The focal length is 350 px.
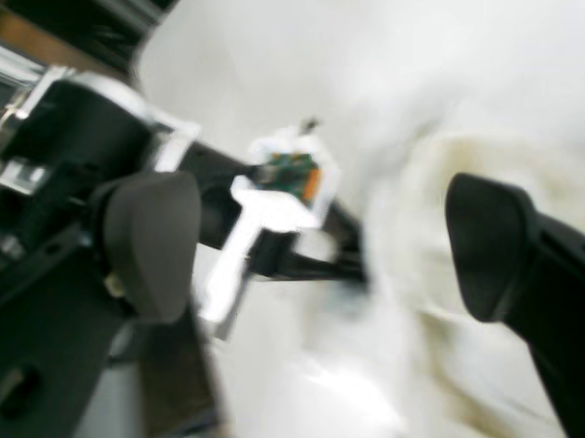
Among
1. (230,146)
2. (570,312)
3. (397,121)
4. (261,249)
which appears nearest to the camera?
(570,312)

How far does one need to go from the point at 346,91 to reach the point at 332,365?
24.3 centimetres

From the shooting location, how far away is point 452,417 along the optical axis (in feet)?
0.72

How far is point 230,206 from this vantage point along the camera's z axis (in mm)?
196

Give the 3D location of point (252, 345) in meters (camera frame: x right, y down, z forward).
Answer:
(-0.036, 0.115, 0.328)

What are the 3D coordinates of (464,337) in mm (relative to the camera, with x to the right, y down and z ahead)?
(114, 79, 226)

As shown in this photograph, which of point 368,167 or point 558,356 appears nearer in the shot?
point 558,356

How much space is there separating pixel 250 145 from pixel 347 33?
0.15 metres

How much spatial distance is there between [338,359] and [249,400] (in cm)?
9.8

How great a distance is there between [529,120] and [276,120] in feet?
0.76

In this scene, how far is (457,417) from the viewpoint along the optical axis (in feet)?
0.72

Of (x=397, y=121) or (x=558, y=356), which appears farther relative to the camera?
(x=397, y=121)

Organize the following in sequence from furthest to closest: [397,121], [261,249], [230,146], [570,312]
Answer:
[230,146] → [397,121] → [261,249] → [570,312]

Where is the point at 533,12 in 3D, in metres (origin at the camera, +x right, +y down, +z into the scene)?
(0.179, -0.153, 0.245)

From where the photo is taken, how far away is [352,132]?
1.035 feet

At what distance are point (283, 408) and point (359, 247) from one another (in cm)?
15.1

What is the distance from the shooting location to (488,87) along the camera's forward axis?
0.25m

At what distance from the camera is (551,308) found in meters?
0.06

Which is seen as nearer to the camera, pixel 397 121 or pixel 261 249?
pixel 261 249

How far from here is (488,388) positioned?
0.705 feet

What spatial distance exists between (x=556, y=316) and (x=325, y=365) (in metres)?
0.24

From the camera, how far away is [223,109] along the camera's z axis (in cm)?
42.8

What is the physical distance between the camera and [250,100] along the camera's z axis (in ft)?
1.33
